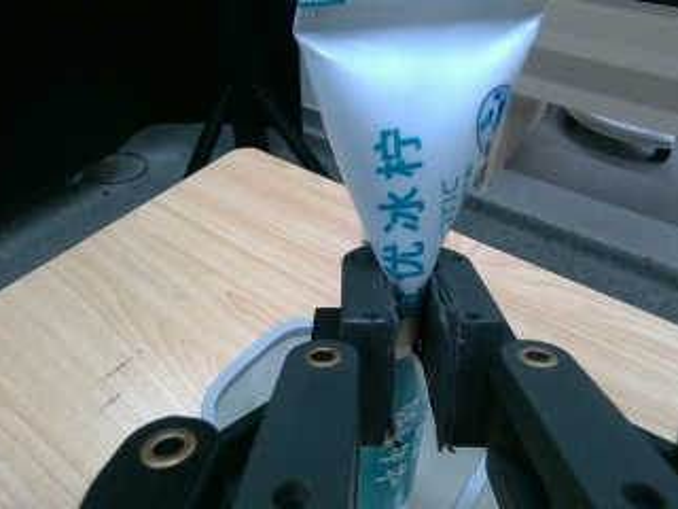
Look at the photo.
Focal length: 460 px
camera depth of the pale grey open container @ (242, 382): 0.2m
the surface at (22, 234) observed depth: 1.4m
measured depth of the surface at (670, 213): 1.4m
